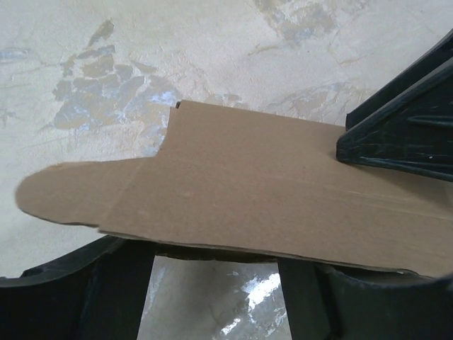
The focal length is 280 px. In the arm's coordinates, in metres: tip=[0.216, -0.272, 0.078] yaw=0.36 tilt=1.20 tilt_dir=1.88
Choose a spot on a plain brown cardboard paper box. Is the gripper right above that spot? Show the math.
Plain brown cardboard paper box: at (239, 180)
Spot straight below the gripper: (215, 217)
Gap right in the image ≈ 0.008 m
Gap up in the image ≈ 0.010 m
Image right, in the arm's axes = (cos(yaw), sin(yaw)) = (cos(0.36), sin(0.36)) = (0.936, 0.352)
Image up, in the arm's axes = (-sin(yaw), cos(yaw)) = (-0.352, 0.936)
Move = gap right × image right + gap up × image up = 0.008 × (0.936, 0.352) + 0.010 × (-0.352, 0.936) = (0.004, 0.012) m
Goal = tip + move = (0.216, -0.272) + (0.004, 0.012) = (0.220, -0.260) m
Distance to move = √(0.004² + 0.012²) = 0.013 m
Lined up (within 0.02 m)? 0.013 < 0.02, so yes
